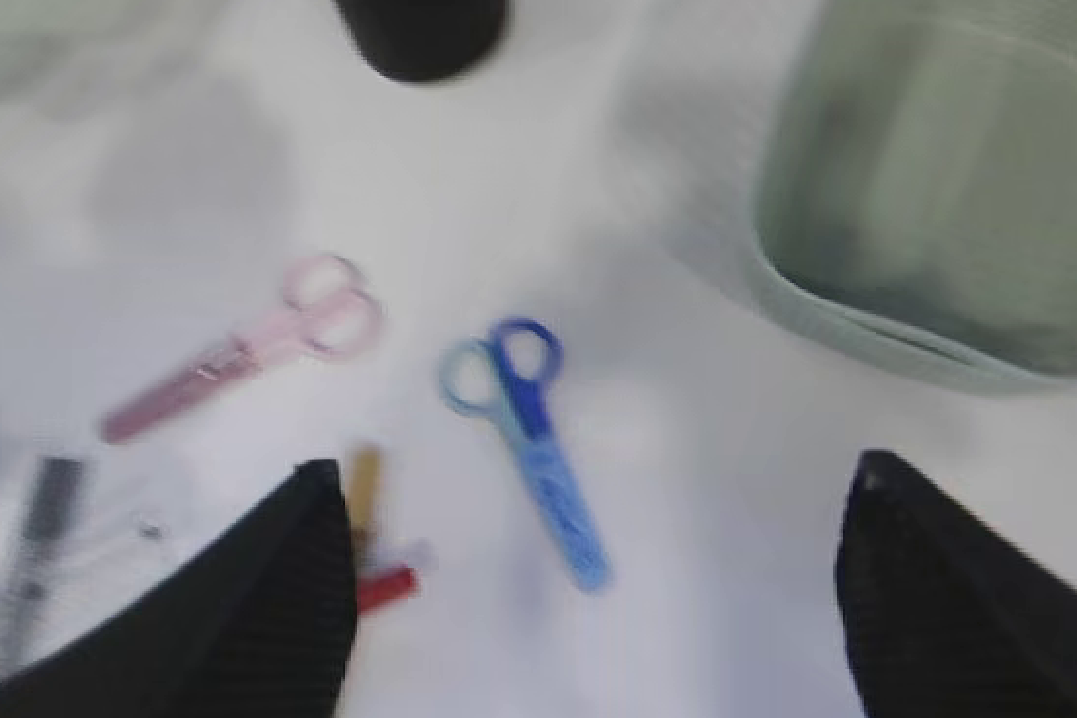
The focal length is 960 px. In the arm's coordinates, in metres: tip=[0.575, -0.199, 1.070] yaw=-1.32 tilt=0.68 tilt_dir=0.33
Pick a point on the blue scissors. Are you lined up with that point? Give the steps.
Blue scissors: pixel (514, 406)
Going straight down, the gripper lands at: (619, 513)
Gap right in the picture ~ -0.044 m
Gap up in the picture ~ 0.044 m
Picture right, in the arm's axes = (cos(yaw), sin(yaw)) = (cos(-1.32), sin(-1.32)) = (0.248, -0.969)
Picture up, in the arm's axes = (-sin(yaw), cos(yaw)) = (0.969, 0.248)
Move = gap right * picture right + gap up * picture up = -0.044 * (0.248, -0.969) + 0.044 * (0.969, 0.248) = (0.032, 0.054) m
New position = tip + move = (0.575, -0.199) + (0.032, 0.054) = (0.607, -0.145) m
Distance to move = sqrt(0.032**2 + 0.054**2) = 0.063 m
Lined up (within 0.02 m)? 0.063 >= 0.02, so no
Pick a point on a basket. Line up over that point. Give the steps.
Basket: pixel (988, 196)
Going straight down, the gripper lands at: (619, 513)
Gap right in the picture ~ 0.166 m
Gap up in the picture ~ 0.137 m
Picture right, in the arm's axes = (cos(yaw), sin(yaw)) = (cos(-1.32), sin(-1.32)) = (0.248, -0.969)
Picture up, in the arm's axes = (-sin(yaw), cos(yaw)) = (0.969, 0.248)
Move = gap right * picture right + gap up * picture up = 0.166 * (0.248, -0.969) + 0.137 * (0.969, 0.248) = (0.174, -0.127) m
New position = tip + move = (0.575, -0.199) + (0.174, -0.127) = (0.749, -0.326) m
Distance to move = sqrt(0.174**2 + (-0.127)**2) = 0.215 m
Already lined up (within 0.02 m)? 0.215 >= 0.02, so no
